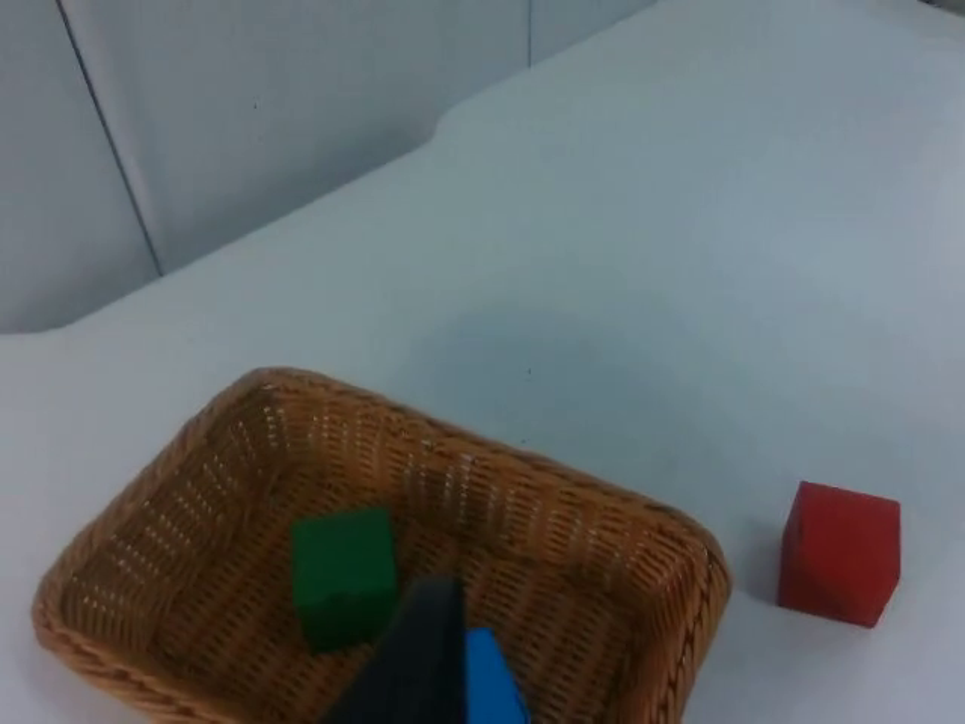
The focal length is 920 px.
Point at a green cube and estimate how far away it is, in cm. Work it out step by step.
Pixel: (344, 576)
Endpoints: (337, 512), (351, 646)
Size in pixels = √((351 − 337)² + (646 − 512)²) = 135 px
True size ≈ 6.8 cm
Distance from the camera = focal length × true size / size in pixels = 920 × 6.8 / 135 = 46.3 cm
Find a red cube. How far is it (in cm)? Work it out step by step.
Pixel: (840, 554)
Endpoints: (828, 618), (855, 492)
Size in pixels = √((855 − 828)² + (618 − 492)²) = 129 px
True size ≈ 6.6 cm
Distance from the camera = focal length × true size / size in pixels = 920 × 6.6 / 129 = 47.1 cm
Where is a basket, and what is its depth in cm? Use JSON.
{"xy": [137, 521], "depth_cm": 47.8}
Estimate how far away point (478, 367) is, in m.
0.624
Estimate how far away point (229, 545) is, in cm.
52.0
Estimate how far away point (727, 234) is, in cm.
71.1
